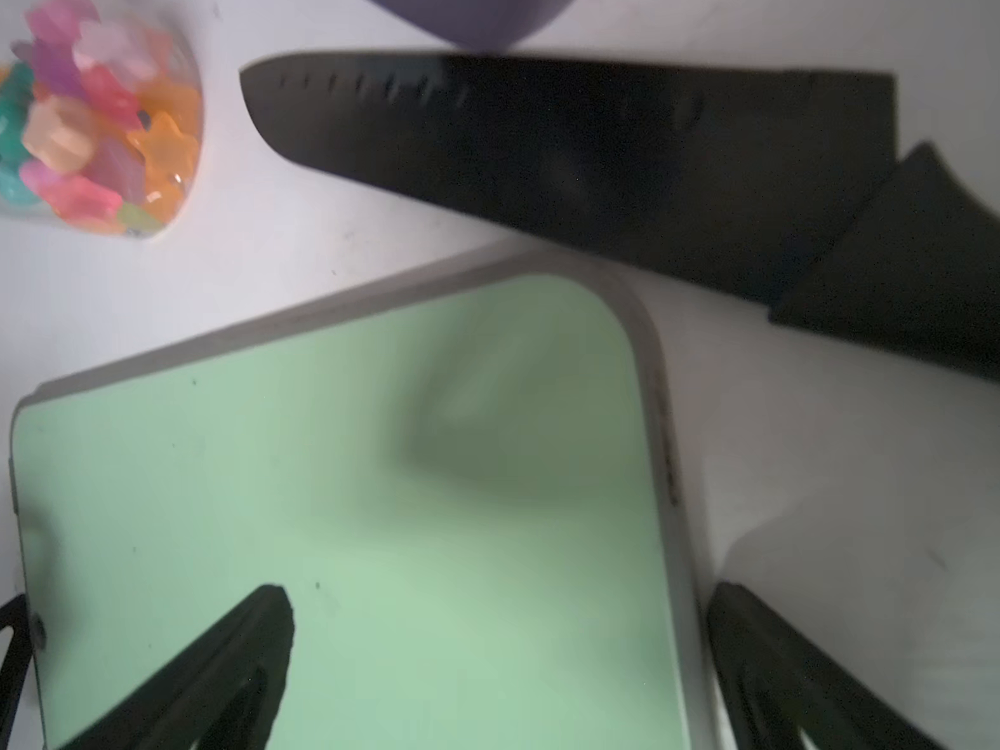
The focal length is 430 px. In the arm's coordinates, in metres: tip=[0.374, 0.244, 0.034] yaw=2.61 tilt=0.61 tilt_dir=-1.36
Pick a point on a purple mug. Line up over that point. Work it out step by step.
Purple mug: at (468, 15)
Going straight down, the gripper lands at: (535, 565)
Error right in the picture ≈ -0.015 m
Error up in the picture ≈ 0.134 m
Picture right, in the arm's axes = (cos(yaw), sin(yaw)) = (cos(2.61), sin(2.61)) = (-0.862, 0.507)
Picture up, in the arm's axes = (-sin(yaw), cos(yaw)) = (-0.507, -0.862)
Move = error right × picture right + error up × picture up = -0.015 × (-0.862, 0.507) + 0.134 × (-0.507, -0.862) = (-0.055, -0.123) m
Target = tip + move = (0.374, 0.244) + (-0.055, -0.123) = (0.319, 0.121) m
Length of the move = √((-0.055)² + (-0.123)²) = 0.135 m
Already lined up (within 0.02 m)? 0.135 ≥ 0.02, so no
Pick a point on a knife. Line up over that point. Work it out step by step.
Knife: at (581, 159)
Going straight down, the gripper lands at: (535, 565)
Error right in the picture ≈ 0.014 m
Error up in the picture ≈ 0.097 m
Picture right, in the arm's axes = (cos(yaw), sin(yaw)) = (cos(2.61), sin(2.61)) = (-0.862, 0.507)
Picture up, in the arm's axes = (-sin(yaw), cos(yaw)) = (-0.507, -0.862)
Move = error right × picture right + error up × picture up = 0.014 × (-0.862, 0.507) + 0.097 × (-0.507, -0.862) = (-0.061, -0.077) m
Target = tip + move = (0.374, 0.244) + (-0.061, -0.077) = (0.313, 0.167) m
Length of the move = √((-0.061)² + (-0.077)²) = 0.098 m
Already lined up (within 0.02 m)? 0.098 ≥ 0.02, so no
